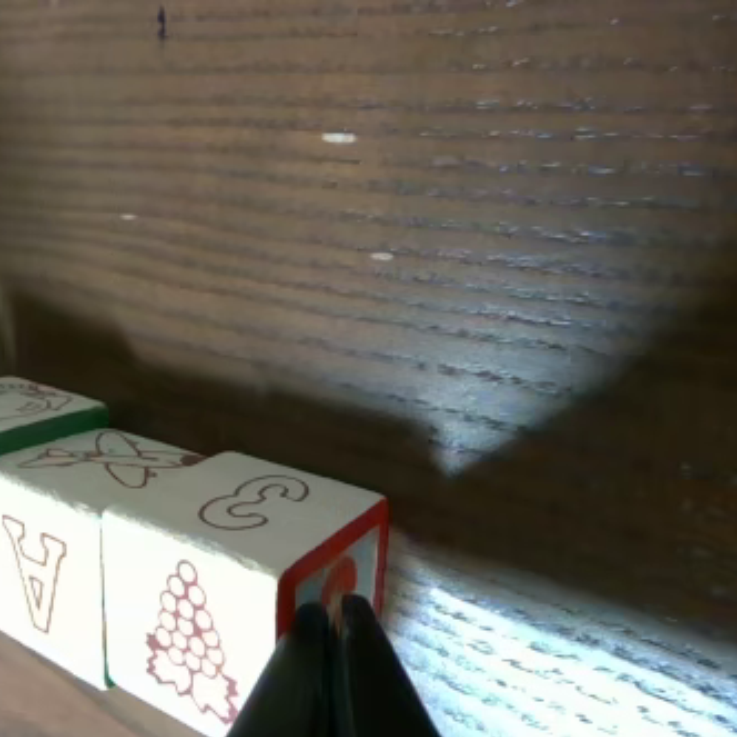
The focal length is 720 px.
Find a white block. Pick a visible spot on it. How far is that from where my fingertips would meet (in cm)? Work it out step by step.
Where the fingertips would meet: at (313, 661), depth ≈ 9.5 cm
White block: at (47, 487), depth ≈ 10.7 cm
Ahead = object depth - fingertip depth = 10.7 - 9.5 = 1.2 cm
Right of the fingertips ≈ -4.0 cm
Down from the fingertips ≈ -2.1 cm
Total distance = √(ahead² + right² + down²) = √(1.2² + (-4.0)² + (-2.1)²) = 4.7 cm
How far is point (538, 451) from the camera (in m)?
0.095
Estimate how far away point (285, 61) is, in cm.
10.3
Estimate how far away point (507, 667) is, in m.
0.104
